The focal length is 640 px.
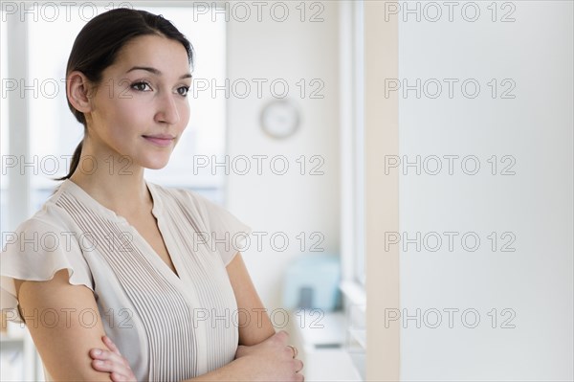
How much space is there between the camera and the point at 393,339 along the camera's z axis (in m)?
1.42

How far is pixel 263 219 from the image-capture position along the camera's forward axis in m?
3.37

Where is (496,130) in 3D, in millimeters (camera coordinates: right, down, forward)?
(459, -132, 1398)

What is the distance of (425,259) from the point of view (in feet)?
4.50

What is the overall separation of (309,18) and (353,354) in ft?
5.97

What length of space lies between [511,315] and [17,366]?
2474mm

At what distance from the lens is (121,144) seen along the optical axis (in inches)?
39.4

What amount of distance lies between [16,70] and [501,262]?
8.58 feet

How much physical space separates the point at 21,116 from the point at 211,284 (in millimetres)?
2467

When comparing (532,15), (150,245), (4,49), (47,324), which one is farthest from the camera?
(4,49)

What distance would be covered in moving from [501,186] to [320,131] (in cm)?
203

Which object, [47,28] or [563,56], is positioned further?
[47,28]

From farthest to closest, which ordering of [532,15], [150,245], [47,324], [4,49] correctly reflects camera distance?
[4,49] → [532,15] → [150,245] → [47,324]

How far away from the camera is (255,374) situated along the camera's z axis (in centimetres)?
103

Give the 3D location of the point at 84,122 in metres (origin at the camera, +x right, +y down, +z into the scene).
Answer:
(-0.34, -0.11, 1.05)

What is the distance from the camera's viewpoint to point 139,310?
934mm

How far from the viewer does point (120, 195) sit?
105 cm

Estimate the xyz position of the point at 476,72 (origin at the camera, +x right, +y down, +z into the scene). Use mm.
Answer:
(412, -257, 1381)

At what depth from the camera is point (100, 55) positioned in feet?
3.23

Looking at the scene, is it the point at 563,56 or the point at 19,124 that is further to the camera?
the point at 19,124

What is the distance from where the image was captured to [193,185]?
12.1 feet

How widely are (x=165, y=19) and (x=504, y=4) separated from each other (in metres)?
0.76

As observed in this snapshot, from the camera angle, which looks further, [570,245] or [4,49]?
[4,49]
